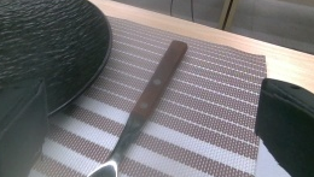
- camera-to-point (285, 40) distance: 1417 mm.
- far object the striped placemat @ (210, 135) vs point (148, 59): Point (148, 59).
- farther from viewpoint point (159, 100) vs point (130, 161): Point (159, 100).
- nearer to lens (point (224, 14) / the fork @ (144, 105)): The fork @ (144, 105).
- deeper of point (52, 82) and point (297, 38): Point (297, 38).
- point-to-point distance the striped placemat @ (210, 135)–point (52, 82): 125 mm.
- point (148, 59) → the fork @ (144, 105) length: 64 mm.
